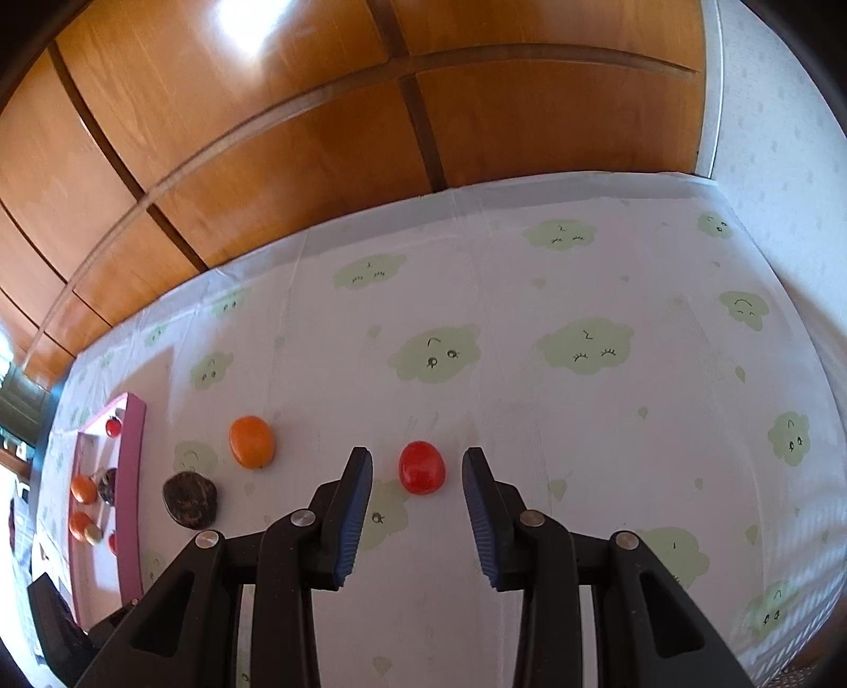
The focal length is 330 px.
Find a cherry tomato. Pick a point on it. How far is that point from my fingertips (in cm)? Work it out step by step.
Where the fingertips would meet: pixel (419, 459), depth: about 12.9 cm
Cherry tomato: pixel (422, 469), depth: about 17.1 cm
Forward = object depth - fingertip depth = 17.1 - 12.9 = 4.2 cm
Right of the fingertips: about 0.2 cm
Down from the fingertips: about 1.8 cm
Straight-line distance = sqrt(forward^2 + right^2 + down^2) = sqrt(4.2^2 + 0.2^2 + 1.8^2) = 4.6 cm
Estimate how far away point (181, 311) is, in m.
0.368
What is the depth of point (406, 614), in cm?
14.6
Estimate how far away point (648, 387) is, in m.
0.175
